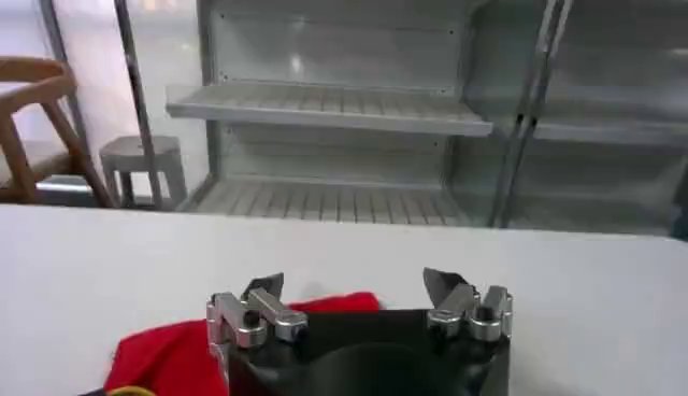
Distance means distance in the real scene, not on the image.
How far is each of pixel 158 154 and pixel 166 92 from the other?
176 mm

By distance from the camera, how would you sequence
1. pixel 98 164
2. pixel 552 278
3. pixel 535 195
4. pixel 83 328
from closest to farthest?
pixel 83 328
pixel 552 278
pixel 535 195
pixel 98 164

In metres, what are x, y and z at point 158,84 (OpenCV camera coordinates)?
(-0.502, -0.318, 0.934)

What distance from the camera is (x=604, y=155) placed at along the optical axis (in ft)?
3.32

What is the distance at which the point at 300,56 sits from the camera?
1.24m

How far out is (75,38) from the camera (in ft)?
4.78

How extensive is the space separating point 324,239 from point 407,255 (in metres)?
0.07

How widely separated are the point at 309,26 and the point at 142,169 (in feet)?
2.57

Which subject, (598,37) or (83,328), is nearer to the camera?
(83,328)

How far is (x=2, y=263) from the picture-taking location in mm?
252

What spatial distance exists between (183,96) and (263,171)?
1.413 ft

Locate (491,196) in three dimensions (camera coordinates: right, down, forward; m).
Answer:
(0.408, -0.024, 1.011)

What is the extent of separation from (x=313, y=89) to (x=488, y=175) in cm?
64.1

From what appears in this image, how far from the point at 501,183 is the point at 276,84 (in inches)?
31.93

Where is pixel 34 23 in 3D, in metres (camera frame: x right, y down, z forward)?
(-1.275, -0.737, 1.438)

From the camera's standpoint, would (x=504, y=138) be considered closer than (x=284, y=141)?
Yes

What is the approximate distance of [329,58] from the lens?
124.5cm

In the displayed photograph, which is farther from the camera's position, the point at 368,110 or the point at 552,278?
the point at 368,110

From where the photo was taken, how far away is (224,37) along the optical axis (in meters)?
1.23

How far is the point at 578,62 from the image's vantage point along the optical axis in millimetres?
884

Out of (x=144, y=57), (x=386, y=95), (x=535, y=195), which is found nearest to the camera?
(x=144, y=57)

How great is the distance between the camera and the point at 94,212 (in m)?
0.32

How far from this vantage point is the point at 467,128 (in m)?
1.00
